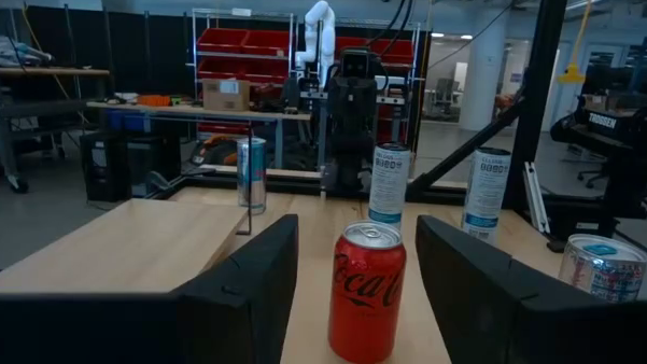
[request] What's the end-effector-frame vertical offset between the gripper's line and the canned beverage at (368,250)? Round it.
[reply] 4 inches down
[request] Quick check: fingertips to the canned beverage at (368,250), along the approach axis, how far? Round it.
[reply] approximately 6 inches
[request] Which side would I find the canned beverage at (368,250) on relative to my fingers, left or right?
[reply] right
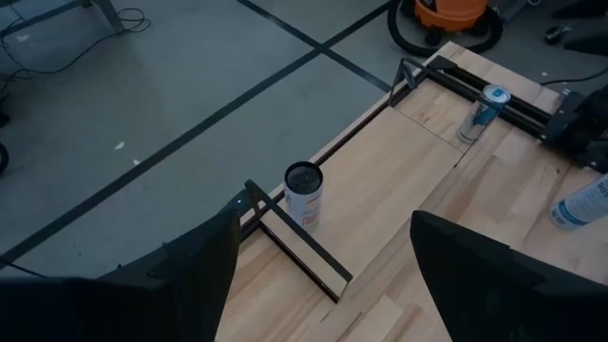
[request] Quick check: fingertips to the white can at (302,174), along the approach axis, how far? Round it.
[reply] approximately 12 inches
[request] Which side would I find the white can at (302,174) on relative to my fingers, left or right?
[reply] left
